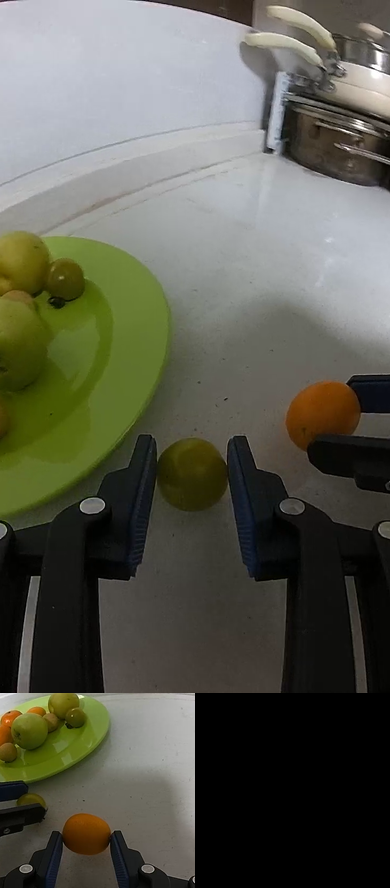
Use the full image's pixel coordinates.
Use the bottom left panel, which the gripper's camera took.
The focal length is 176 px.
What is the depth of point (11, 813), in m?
0.12
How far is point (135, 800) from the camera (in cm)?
17.1
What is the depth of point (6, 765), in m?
0.22
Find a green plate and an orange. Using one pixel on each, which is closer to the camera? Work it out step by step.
Green plate: at (83, 741), depth: about 21.4 cm
Orange: at (86, 837), depth: about 11.5 cm
Compare the depths: 11.5 < 21.4
Closer to the camera: orange
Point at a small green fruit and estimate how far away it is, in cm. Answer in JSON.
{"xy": [31, 798], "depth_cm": 15.5}
